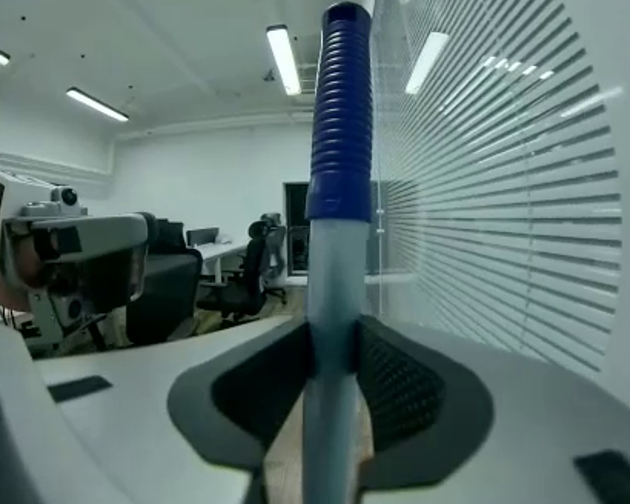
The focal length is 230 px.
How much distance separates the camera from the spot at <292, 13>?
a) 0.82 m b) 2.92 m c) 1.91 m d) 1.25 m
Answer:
c
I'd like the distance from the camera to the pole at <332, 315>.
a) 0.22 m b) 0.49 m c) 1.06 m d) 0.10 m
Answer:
d
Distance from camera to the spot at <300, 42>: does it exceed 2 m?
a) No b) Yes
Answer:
b
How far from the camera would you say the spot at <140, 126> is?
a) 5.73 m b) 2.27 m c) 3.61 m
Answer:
c
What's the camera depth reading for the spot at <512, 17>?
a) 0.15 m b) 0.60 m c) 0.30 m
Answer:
a
